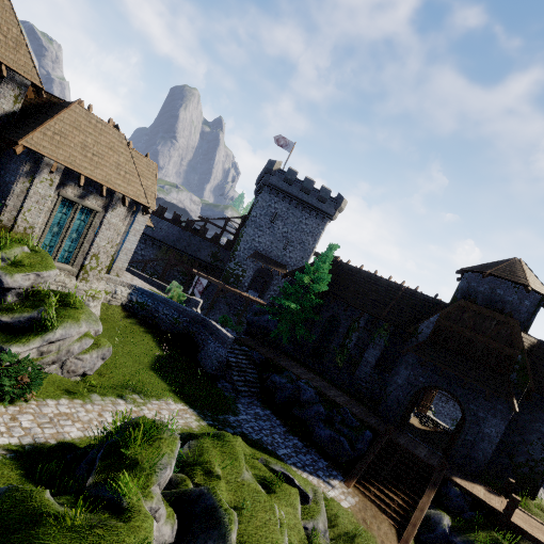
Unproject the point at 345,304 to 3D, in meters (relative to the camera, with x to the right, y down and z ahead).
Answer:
(5.97, 2.73, 28.08)

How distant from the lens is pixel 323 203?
4600 centimetres

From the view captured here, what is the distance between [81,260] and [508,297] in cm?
2679

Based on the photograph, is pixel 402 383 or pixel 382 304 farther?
pixel 382 304

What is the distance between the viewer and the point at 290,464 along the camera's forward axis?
602 inches

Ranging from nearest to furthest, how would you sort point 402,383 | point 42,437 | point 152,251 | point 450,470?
point 42,437, point 450,470, point 402,383, point 152,251

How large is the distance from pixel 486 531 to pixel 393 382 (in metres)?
8.43

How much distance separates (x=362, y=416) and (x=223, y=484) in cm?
1209

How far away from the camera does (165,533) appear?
7884 millimetres

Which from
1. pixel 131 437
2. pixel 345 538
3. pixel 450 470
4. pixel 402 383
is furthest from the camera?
pixel 402 383

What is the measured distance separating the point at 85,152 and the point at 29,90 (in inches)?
177

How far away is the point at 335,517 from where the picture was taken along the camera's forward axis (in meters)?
13.4

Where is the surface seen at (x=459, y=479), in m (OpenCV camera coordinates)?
(9.69, 10.79, 17.48)

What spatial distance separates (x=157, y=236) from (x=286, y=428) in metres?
33.1

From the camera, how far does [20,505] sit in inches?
244

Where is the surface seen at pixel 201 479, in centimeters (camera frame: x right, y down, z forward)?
(-227, 662, 1054)

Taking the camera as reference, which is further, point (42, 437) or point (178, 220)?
point (178, 220)

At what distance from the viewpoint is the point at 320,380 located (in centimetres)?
2429

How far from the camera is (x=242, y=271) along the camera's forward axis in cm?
4549

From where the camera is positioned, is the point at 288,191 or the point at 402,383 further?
the point at 288,191

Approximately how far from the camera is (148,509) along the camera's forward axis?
762 cm

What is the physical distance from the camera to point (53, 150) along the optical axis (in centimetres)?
1628

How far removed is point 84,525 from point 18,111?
19.8m
